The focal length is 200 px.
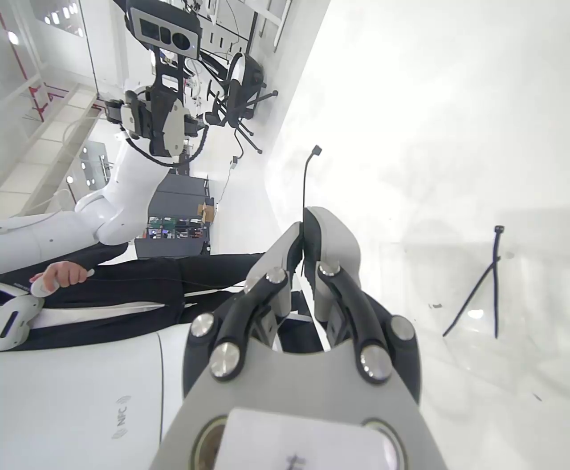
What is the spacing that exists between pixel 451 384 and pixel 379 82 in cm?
33.8

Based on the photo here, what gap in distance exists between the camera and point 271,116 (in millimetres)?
2156

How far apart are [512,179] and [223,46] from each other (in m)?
3.725

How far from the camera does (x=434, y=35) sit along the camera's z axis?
206 millimetres

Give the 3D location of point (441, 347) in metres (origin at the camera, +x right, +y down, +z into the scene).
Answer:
(0.130, 0.119, 0.185)

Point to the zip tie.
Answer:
(304,186)

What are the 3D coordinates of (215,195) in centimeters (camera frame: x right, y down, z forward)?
(-183.2, -52.5, 418.1)

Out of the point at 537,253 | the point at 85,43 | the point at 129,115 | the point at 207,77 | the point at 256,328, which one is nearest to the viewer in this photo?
the point at 256,328

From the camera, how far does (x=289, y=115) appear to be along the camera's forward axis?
46.0 cm

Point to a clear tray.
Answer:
[437,266]

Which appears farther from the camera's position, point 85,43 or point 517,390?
point 85,43

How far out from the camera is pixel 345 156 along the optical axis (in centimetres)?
30.1

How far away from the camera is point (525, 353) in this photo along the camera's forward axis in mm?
141

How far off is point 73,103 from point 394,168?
7.560 meters

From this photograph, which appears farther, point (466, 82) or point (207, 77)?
point (207, 77)

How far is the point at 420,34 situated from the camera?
218mm

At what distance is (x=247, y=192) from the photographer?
2675mm

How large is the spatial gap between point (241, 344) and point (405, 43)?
1.081ft

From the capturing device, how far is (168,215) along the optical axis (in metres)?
3.964
